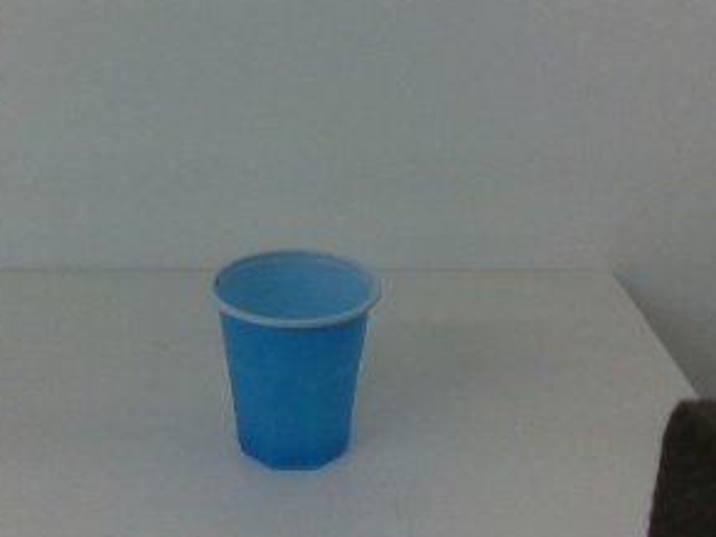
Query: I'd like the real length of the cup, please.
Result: It comes to about 9.5 centimetres.
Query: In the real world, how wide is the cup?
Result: Around 5.5 centimetres across.
